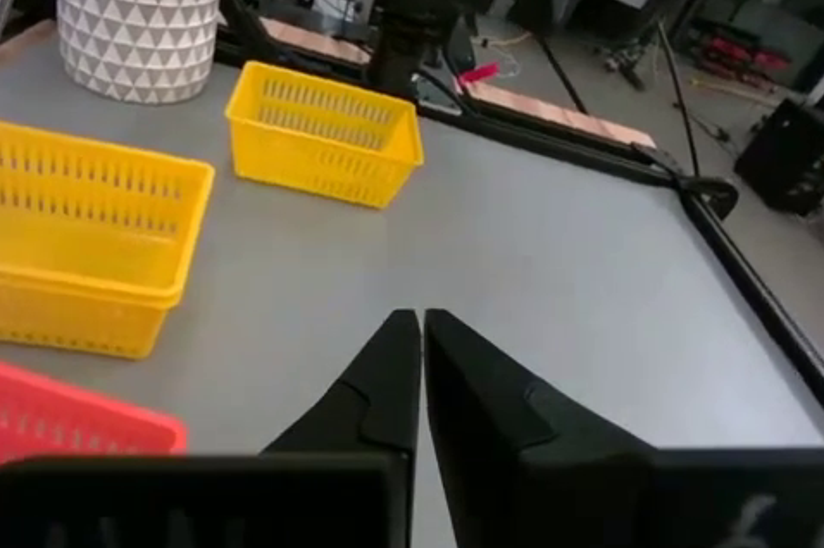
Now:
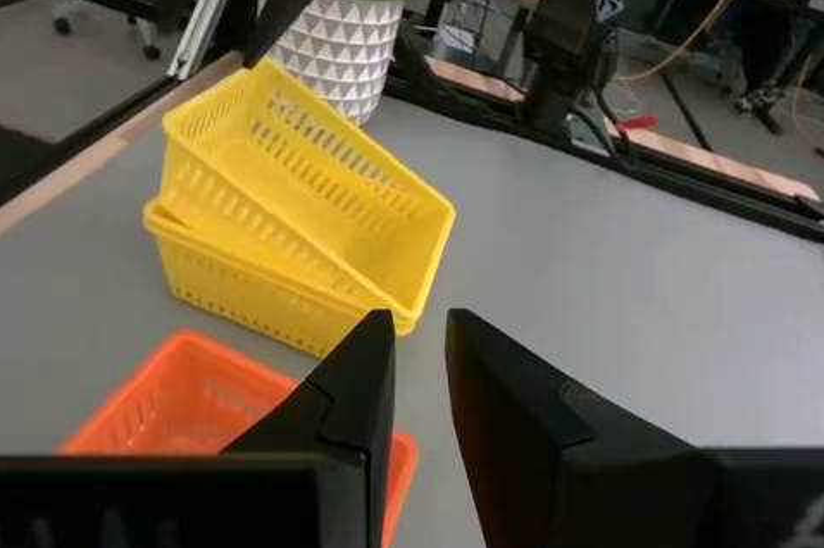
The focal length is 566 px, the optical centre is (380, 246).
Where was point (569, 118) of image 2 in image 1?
[415, 78]
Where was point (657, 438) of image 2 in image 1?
on the gripper
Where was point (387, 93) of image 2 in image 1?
[218, 60]
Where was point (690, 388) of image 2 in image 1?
[520, 335]
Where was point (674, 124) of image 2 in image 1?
[549, 85]
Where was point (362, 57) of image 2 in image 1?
[179, 21]
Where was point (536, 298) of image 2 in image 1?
[370, 262]
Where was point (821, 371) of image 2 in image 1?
[643, 305]
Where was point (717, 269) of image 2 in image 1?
[556, 218]
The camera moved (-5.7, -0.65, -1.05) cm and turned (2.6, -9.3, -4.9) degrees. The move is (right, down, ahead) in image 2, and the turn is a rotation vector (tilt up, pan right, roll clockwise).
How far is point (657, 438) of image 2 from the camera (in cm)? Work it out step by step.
In image 1: it moves with the camera, so can't triangulate
Estimated depth ≈ 6.0 cm
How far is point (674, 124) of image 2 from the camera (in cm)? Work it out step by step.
In image 1: (549, 85)
Lens distortion: small
Corrected for the turn = (549, 85) rotated by (-2.6, 9.3, 4.9) degrees = (666, 123)
Shift in x = 666 − 674 = -8 px, too small to triangulate
Estimated depth ≈ 318.0 cm
